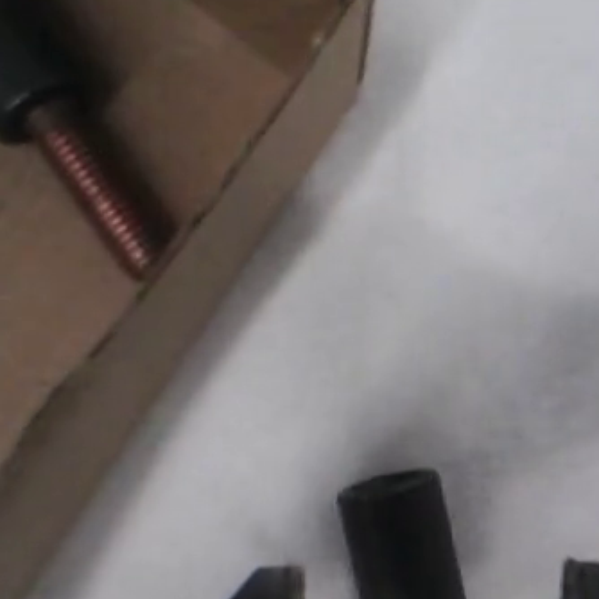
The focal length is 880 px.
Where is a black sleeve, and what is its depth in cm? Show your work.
Location: (408, 583)
Endpoints: (360, 594), (460, 573)
Span in pixels = sqrt((460 - 360)^2 + (594 - 573)^2) = 102 px
Physical span: about 1.7 cm
Depth = focal length * physical span / span in pixels = 880 * 1.7 / 102 = 14.7 cm
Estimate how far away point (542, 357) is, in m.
0.160
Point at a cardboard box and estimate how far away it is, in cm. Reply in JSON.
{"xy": [11, 347], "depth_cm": 14.8}
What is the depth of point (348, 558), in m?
0.156
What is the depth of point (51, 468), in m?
0.120
